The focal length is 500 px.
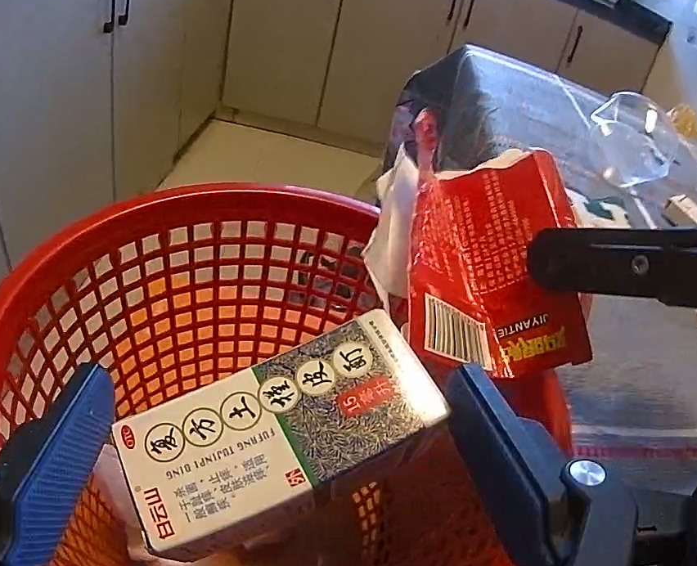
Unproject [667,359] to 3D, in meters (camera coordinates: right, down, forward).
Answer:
(0.163, 0.042, 0.217)

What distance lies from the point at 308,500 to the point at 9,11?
0.72 meters

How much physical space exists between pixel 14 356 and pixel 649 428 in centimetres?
25.5

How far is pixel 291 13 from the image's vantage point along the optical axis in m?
1.43

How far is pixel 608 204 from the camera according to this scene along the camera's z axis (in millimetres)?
325

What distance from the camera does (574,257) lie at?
13.0 centimetres

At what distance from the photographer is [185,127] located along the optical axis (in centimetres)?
139.7

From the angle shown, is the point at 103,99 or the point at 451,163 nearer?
the point at 451,163

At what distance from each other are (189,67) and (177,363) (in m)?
1.26

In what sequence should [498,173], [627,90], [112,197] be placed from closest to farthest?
1. [498,173]
2. [112,197]
3. [627,90]

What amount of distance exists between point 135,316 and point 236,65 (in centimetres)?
157.0

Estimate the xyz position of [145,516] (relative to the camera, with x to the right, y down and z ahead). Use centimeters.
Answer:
(-4.3, 5.3, 9.6)

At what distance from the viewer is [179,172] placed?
1420mm

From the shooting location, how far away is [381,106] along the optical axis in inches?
63.79

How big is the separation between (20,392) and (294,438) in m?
0.11

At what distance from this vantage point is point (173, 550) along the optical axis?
9.5cm

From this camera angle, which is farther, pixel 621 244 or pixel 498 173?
pixel 498 173

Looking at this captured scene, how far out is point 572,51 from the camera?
1.39m

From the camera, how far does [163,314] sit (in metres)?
0.23

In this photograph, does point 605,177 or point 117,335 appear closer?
point 117,335

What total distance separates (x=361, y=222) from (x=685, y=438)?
0.18 meters

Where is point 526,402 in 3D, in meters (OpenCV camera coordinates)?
(0.067, 0.046, 0.178)

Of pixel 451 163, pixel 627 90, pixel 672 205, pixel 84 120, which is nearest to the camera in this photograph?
pixel 672 205
